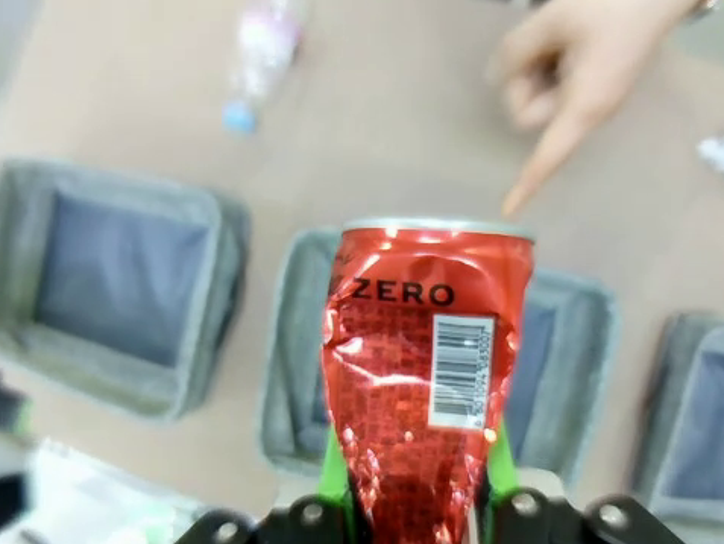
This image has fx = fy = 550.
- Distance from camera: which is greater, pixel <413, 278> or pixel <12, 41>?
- Pixel <12, 41>
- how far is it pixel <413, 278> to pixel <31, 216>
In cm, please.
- 61.3 cm
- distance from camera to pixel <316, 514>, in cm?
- 10.5 cm
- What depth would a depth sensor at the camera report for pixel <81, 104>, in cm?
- 58.3 cm
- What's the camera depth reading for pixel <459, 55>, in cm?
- 52.9 cm
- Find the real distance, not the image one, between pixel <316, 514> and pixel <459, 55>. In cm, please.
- 51.3 cm
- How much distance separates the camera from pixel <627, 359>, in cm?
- 50.2 cm
